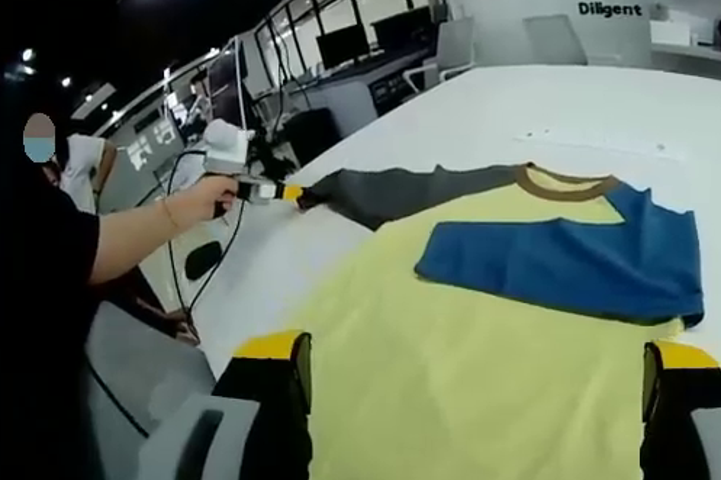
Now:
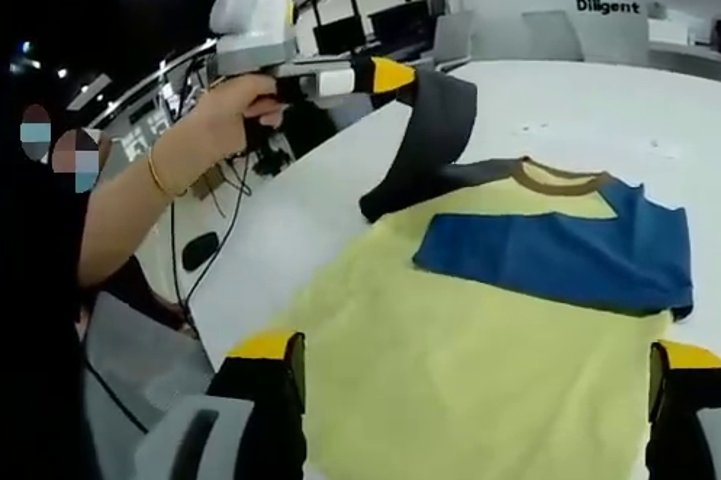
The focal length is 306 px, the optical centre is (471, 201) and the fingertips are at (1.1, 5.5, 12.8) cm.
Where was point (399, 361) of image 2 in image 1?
[402, 373]
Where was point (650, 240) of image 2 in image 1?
[659, 245]
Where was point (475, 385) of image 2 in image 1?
[478, 396]
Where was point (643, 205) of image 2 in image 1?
[651, 209]
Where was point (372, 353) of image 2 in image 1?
[374, 364]
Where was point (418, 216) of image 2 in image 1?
[420, 224]
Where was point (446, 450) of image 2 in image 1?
[449, 461]
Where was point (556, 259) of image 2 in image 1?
[562, 267]
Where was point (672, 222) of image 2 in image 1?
[681, 226]
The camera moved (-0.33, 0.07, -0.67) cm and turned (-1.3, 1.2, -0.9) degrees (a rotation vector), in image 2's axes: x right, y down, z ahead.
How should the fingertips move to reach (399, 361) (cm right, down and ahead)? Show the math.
Same point in image 1: (402, 373)
Lens distortion: too large to triangulate
Depth ≈ 22.4 cm
Right of the camera ≈ -5.9 cm
Down from the camera ≈ 13.3 cm
From the fingertips = (right, down, depth) − fingertips = (-5.9, 13.3, 22.4) − (1.1, 5.5, 12.8) = (-7.0, 7.8, 9.6) cm
Between the fingers? no
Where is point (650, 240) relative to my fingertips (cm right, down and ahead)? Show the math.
Same point in image 1: (659, 245)
Lens distortion: too large to triangulate
Depth ≈ 27.1 cm
Right of the camera ≈ 18.2 cm
Down from the camera ≈ 3.9 cm
From the fingertips = (right, down, depth) − fingertips = (18.2, 3.9, 27.1) − (1.1, 5.5, 12.8) = (17.1, -1.6, 14.3) cm
Between the fingers? no
